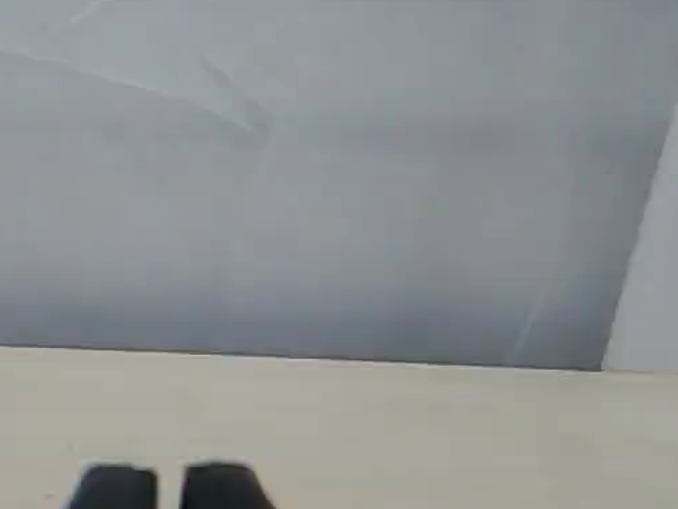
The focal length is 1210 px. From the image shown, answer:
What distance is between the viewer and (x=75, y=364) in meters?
0.648

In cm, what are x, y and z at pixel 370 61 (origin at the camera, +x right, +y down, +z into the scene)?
(1.6, -10.4, 66.9)

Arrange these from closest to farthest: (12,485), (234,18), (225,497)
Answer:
(225,497), (12,485), (234,18)

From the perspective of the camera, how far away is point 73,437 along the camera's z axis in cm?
56.6

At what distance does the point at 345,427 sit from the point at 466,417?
67mm

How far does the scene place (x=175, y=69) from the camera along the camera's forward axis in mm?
658

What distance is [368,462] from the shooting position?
578 millimetres

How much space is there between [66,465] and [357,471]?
13.5 centimetres

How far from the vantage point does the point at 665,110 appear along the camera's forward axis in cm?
69.6

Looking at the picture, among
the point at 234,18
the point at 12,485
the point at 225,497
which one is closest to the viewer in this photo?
the point at 225,497

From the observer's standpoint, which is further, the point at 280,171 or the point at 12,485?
the point at 280,171

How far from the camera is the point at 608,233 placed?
71.8 cm

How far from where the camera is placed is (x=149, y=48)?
0.652m

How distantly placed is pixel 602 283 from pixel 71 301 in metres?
0.306

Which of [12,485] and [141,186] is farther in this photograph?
[141,186]

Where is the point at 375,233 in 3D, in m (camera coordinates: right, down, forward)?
(0.020, -0.012, 0.703)

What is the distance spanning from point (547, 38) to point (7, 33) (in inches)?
11.36

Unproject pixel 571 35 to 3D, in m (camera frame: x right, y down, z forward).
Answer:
(0.121, -0.116, 0.675)

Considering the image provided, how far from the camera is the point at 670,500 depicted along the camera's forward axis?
580mm

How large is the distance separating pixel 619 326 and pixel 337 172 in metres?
0.187

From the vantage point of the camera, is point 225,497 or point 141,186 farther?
point 141,186

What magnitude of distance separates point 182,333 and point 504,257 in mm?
190

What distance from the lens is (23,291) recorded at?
27.15 inches
